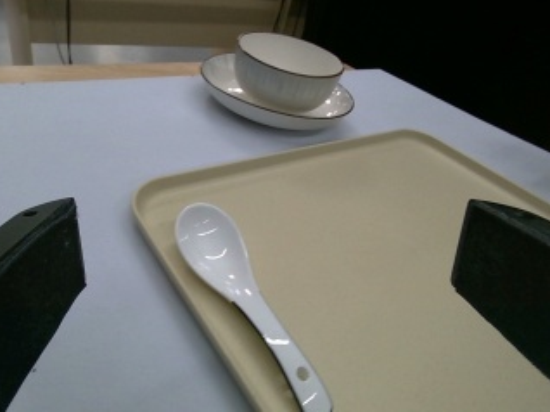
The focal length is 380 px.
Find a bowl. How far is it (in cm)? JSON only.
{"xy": [287, 57], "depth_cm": 43.0}
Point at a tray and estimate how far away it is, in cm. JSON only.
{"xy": [346, 208], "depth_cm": 31.0}
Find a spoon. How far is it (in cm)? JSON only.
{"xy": [208, 238], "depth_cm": 22.9}
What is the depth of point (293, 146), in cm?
38.7
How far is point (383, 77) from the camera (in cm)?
65.5
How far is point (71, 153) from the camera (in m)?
0.303
